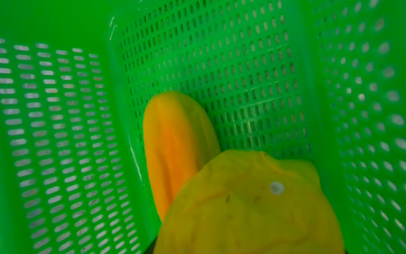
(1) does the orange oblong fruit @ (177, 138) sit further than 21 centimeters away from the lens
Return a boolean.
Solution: False
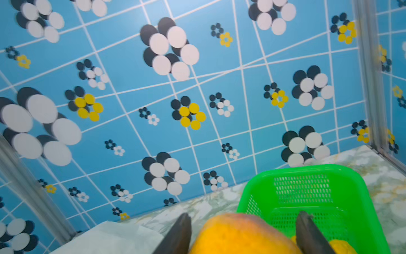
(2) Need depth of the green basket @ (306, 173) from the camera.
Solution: About 42.7 centimeters.
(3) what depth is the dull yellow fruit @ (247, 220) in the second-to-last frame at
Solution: About 6.2 centimeters.
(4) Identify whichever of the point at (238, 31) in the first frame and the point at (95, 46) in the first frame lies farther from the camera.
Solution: The point at (95, 46) in the first frame.
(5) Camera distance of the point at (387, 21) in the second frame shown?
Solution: About 37.0 centimeters.
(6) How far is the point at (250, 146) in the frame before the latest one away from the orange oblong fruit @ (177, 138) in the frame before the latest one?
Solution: About 6.1 centimeters.
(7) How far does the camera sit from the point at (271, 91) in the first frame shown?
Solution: About 14.2 centimeters.
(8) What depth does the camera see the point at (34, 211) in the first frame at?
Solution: About 17.3 centimeters.
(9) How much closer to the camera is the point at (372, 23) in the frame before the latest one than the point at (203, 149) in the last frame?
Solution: 61.9 centimeters.
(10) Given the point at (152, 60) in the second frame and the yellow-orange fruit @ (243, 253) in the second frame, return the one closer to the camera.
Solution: The yellow-orange fruit @ (243, 253) in the second frame.
